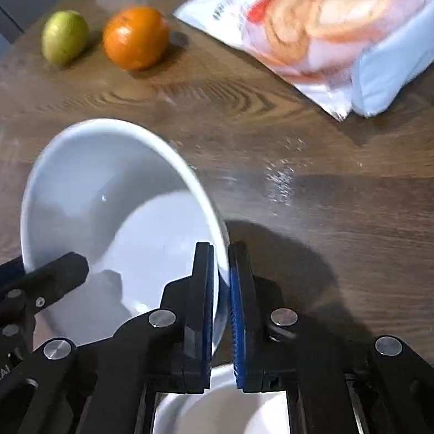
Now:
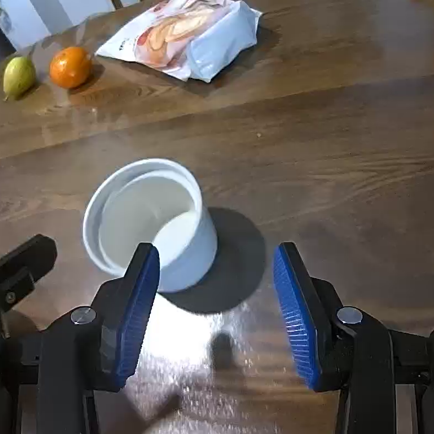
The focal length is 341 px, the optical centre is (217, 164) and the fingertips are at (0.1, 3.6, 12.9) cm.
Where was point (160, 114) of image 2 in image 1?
[281, 160]
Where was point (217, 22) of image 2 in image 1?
[408, 22]
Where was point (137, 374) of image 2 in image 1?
out of view
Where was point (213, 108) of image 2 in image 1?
[374, 173]
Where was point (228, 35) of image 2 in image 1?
[418, 47]
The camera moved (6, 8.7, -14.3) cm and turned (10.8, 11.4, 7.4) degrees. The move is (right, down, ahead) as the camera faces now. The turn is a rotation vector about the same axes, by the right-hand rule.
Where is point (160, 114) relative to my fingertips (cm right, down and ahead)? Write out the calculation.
Match in image 1: (281, 160)
Lens distortion: small
Without the rotation = (281, 160) rotated by (-10.8, -11.4, -7.4) degrees = (216, 221)
Disparity in y = 221 − 114 = 107 px
Pixels from centre = 221 − 164 = 57 px
Depth = (focal length × move down − pixels from centre × move ahead) / disparity = (341 × 8.7 − 57 × (-14.3)) / 107 = (2966.7 − (-815.1)) / 107 = 3781.8 / 107 = 35.3 cm
Right of the camera = (x − centre x) × depth / focal length = (160 − 217) × 35.3 / 341 = -5.9 cm
Down from the camera = (y − centre y) × depth / focal length = (114 − 164) × 35.3 / 341 = -5.2 cm
Offset = (right, down, depth) − fingertips = (-5.9, -5.2, 35.3) − (0.1, 3.6, 12.9) = (-6.0, -8.8, 22.4) cm
Between the fingers? no
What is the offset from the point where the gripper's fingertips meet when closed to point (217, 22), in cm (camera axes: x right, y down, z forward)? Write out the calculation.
Match in image 1: (408, 22)
Lens distortion: too large to triangulate
Depth ≈ 32.2 cm
Right of the camera ≈ 0.0 cm
Down from the camera ≈ -14.3 cm
Offset = (right, down, depth) − fingertips = (0.0, -14.3, 32.2) − (0.1, 3.6, 12.9) = (-0.1, -17.9, 19.3) cm
Between the fingers? no
